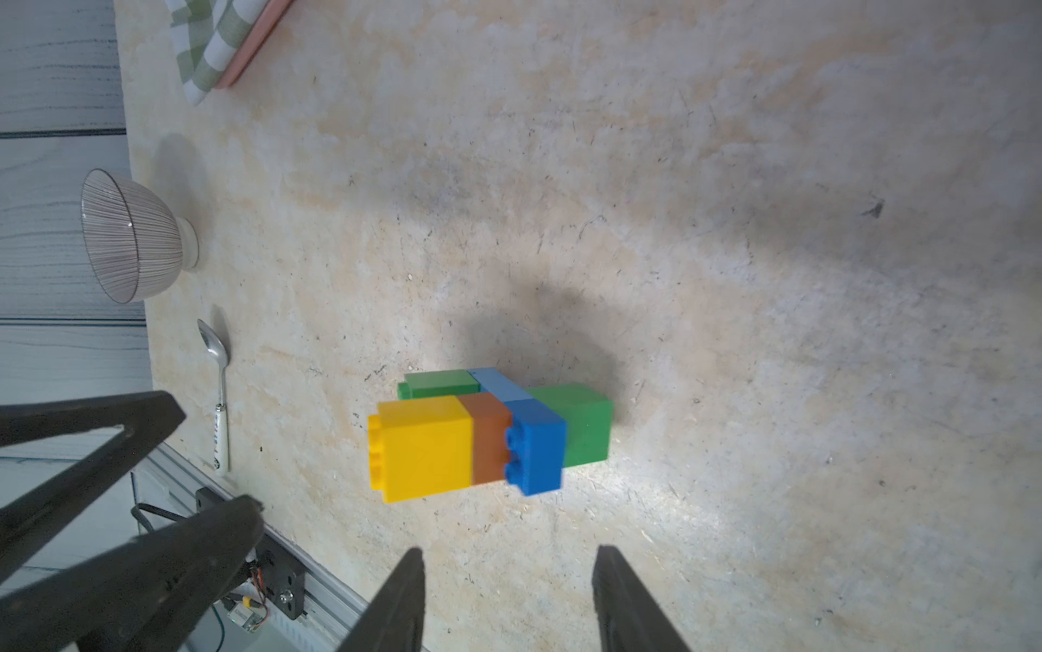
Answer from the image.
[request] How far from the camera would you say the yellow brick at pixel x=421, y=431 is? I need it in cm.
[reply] 14.5 centimetres
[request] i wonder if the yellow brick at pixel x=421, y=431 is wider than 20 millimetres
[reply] yes
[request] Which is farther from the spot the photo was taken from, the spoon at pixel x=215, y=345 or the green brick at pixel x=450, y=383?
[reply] the spoon
